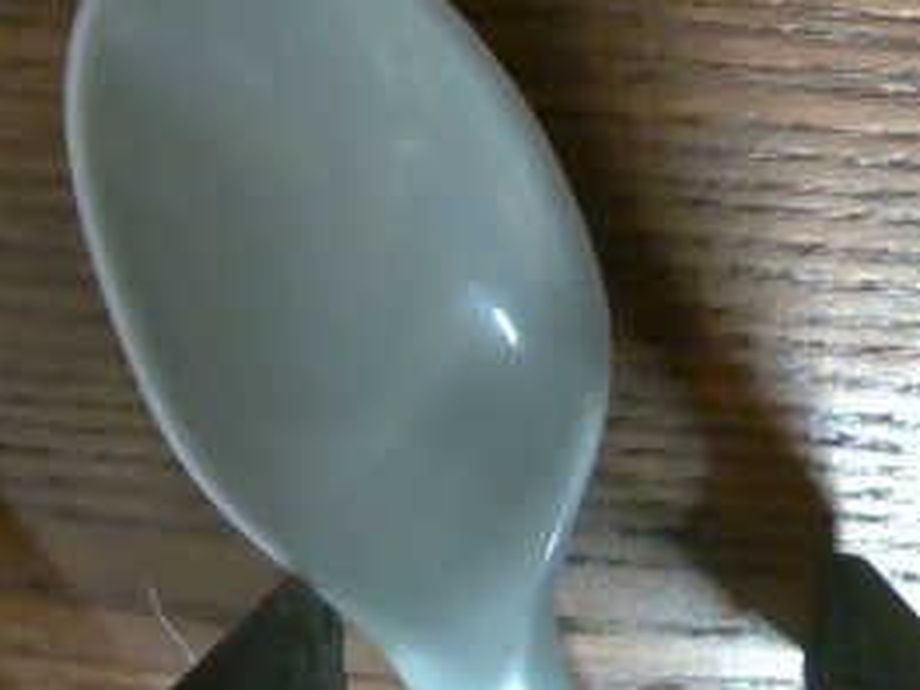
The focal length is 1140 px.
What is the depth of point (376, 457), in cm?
9.3
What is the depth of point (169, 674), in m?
0.099
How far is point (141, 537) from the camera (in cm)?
9.4
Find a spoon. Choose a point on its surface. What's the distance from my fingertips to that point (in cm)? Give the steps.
Where the fingertips would meet: at (540, 623), depth: about 9.5 cm
Spoon: at (337, 246), depth: about 8.6 cm
Ahead = object depth - fingertip depth = 8.6 - 9.5 = -0.9 cm
Right of the fingertips: about -1.5 cm
Down from the fingertips: about -3.2 cm
Distance = sqrt(ahead^2 + right^2 + down^2) = sqrt((-0.9)^2 + (-1.5)^2 + (-3.2)^2) = 3.6 cm
